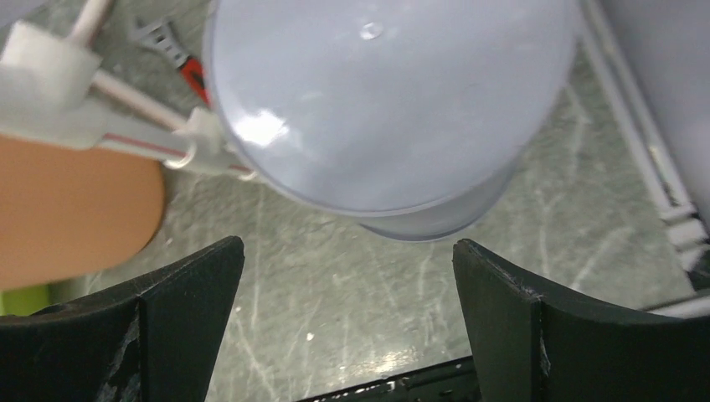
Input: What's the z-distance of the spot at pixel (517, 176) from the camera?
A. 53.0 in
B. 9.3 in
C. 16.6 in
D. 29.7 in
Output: C. 16.6 in
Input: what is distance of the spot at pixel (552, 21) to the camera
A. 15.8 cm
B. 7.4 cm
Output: A. 15.8 cm
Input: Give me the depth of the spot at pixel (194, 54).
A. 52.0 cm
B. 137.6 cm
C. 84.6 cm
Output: A. 52.0 cm
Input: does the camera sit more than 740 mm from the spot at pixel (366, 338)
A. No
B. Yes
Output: A. No
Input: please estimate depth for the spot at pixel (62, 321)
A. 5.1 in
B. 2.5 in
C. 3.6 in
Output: B. 2.5 in
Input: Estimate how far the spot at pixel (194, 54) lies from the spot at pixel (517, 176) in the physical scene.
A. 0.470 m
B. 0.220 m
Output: A. 0.470 m
